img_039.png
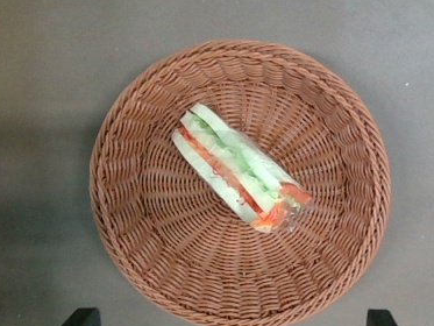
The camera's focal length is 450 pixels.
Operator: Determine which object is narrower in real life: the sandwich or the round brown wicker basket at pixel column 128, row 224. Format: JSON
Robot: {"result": "sandwich"}
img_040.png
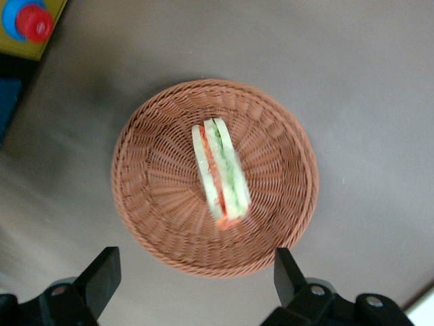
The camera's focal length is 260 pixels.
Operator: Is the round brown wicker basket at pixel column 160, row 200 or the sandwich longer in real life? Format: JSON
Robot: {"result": "round brown wicker basket"}
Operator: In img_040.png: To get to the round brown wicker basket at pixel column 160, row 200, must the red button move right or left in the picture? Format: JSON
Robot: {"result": "right"}
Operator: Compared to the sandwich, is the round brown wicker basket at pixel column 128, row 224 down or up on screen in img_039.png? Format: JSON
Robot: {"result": "down"}
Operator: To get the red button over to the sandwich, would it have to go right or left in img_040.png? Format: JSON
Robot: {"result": "right"}
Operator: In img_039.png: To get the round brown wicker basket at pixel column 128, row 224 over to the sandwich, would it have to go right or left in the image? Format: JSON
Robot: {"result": "right"}
